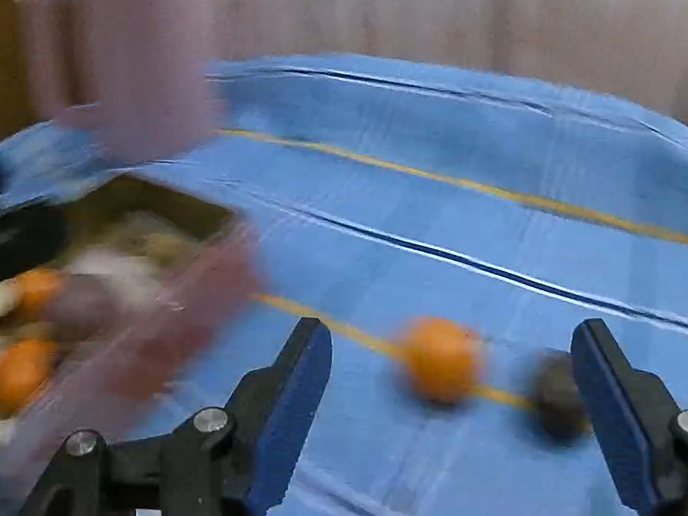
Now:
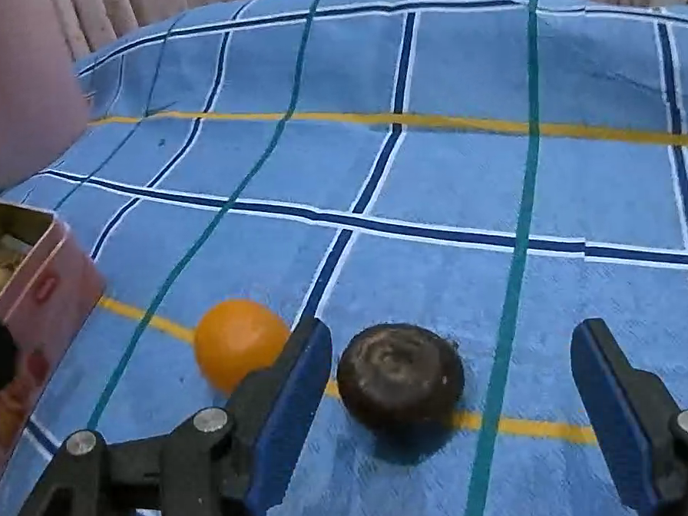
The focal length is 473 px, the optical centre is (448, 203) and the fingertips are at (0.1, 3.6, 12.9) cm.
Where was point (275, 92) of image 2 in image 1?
[428, 152]
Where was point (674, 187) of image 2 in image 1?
out of view
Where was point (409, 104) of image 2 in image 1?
[555, 193]
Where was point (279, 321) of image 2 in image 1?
[471, 338]
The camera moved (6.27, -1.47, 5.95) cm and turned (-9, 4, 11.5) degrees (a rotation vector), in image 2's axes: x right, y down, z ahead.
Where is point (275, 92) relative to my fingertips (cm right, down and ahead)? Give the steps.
Match in image 1: (428, 152)
Lens distortion: too large to triangulate
Depth ≈ 30.1 cm
Right of the camera ≈ -11.8 cm
Down from the camera ≈ -7.6 cm
Offset = (right, down, depth) - fingertips = (-11.8, -7.6, 30.1) - (0.1, 3.6, 12.9) = (-11.9, -11.2, 17.2) cm
Between the fingers? no
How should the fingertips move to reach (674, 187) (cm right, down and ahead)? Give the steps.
Match in image 1: out of view, so can't triangulate
Depth ≈ 20.7 cm
Right of the camera ≈ 10.8 cm
Down from the camera ≈ -0.8 cm
Offset = (right, down, depth) - fingertips = (10.8, -0.8, 20.7) - (0.1, 3.6, 12.9) = (10.7, -4.4, 7.8) cm
Between the fingers? no
